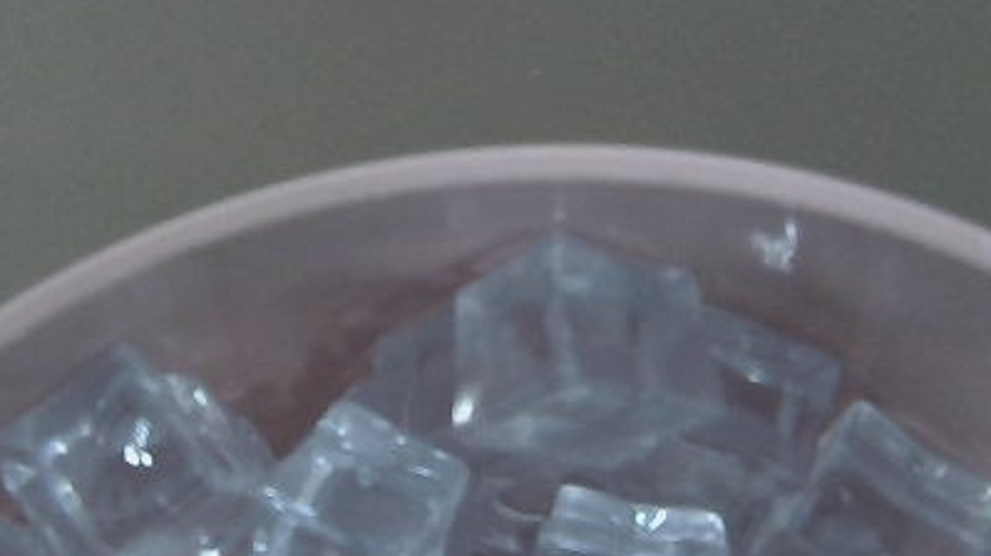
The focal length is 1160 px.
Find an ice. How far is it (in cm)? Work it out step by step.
Location: (132, 467)
Edges: (53, 550), (230, 414)
Size in pixels = sqrt((230 - 53)**2 + (550 - 414)**2) = 223 px
Actual size ~ 2.6 cm
Distance from the camera = focal length * actual size / size in pixels = 1160 * 2.6 / 223 = 13.5 cm
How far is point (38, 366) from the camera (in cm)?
12.5
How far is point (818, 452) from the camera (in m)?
0.152
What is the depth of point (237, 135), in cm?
21.3
